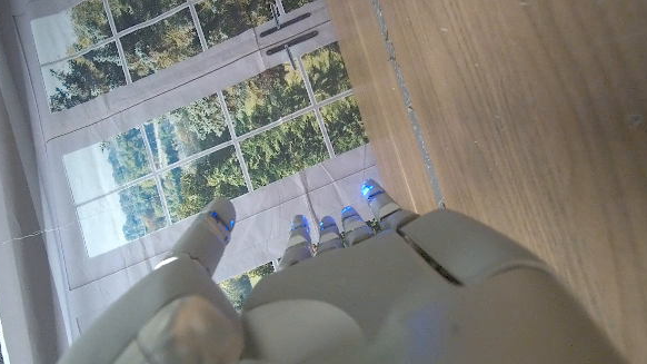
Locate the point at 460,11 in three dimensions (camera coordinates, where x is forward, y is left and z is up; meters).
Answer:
(0.172, -0.092, 0.105)

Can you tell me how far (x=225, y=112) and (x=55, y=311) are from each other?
21.39 inches

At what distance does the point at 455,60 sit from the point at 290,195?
0.41 metres

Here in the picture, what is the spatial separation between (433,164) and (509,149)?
0.375 feet

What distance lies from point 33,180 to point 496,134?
0.87 meters

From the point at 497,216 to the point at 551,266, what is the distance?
0.04 m

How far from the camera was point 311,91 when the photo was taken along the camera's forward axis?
1.863 feet

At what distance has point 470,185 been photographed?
0.22 m

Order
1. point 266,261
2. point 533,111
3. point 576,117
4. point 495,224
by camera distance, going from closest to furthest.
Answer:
point 576,117 → point 533,111 → point 495,224 → point 266,261

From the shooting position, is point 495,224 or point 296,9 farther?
point 296,9

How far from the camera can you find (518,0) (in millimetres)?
130

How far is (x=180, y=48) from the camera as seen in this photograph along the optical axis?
1.926 ft

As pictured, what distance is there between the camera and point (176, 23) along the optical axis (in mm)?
593

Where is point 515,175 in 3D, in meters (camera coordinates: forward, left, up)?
(0.167, -0.126, 0.004)

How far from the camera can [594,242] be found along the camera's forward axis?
128 mm

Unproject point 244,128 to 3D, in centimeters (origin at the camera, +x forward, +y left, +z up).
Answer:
(56.5, 18.2, 11.1)

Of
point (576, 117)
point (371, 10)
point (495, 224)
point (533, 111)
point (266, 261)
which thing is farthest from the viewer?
point (266, 261)

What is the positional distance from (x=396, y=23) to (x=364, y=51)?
0.14 meters

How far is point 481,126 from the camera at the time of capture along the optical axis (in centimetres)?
18.5

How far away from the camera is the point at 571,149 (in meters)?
0.13

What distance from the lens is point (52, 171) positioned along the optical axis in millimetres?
561

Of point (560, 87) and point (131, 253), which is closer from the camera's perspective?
point (560, 87)

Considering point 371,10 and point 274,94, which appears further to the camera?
point 274,94
